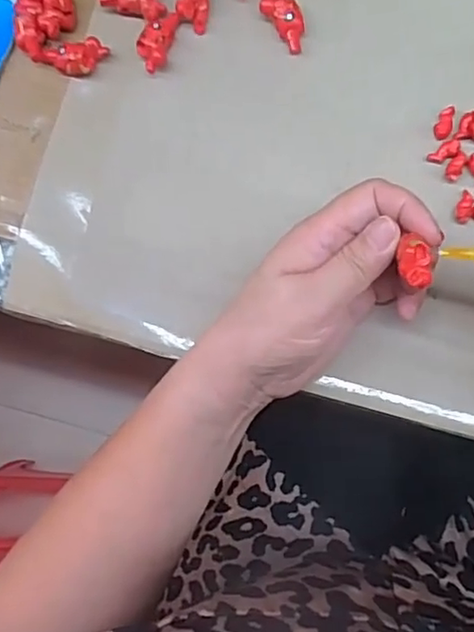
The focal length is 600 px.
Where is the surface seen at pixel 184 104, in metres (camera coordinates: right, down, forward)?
(-0.030, -0.123, 0.359)

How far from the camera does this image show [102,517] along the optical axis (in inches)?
11.44

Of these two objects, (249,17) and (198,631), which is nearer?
(198,631)

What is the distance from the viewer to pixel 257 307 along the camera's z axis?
269 millimetres

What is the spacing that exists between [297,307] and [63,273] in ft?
0.507

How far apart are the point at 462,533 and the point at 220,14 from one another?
0.377 meters

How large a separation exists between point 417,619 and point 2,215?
30.3 centimetres

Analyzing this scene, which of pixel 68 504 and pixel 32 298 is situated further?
pixel 32 298

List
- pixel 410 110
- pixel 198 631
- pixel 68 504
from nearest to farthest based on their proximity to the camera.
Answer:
pixel 198 631 → pixel 68 504 → pixel 410 110

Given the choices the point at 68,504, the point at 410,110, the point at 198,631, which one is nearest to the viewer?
the point at 198,631

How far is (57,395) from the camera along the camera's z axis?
1.261m

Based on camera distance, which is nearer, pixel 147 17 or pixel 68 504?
pixel 68 504

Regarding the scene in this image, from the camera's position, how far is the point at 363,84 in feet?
1.127

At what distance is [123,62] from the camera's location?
1.197ft

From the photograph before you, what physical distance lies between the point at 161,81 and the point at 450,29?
0.169 metres

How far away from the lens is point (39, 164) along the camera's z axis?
363 mm

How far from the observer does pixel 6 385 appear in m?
1.218

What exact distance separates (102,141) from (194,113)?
5.6 cm

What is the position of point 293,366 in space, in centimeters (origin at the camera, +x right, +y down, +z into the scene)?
(2.7, 2.4, 28.1)

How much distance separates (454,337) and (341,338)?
0.198 feet

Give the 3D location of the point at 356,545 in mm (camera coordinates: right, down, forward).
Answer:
(79, 152, 391)

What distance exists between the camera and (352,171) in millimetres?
336

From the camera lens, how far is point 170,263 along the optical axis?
344 mm
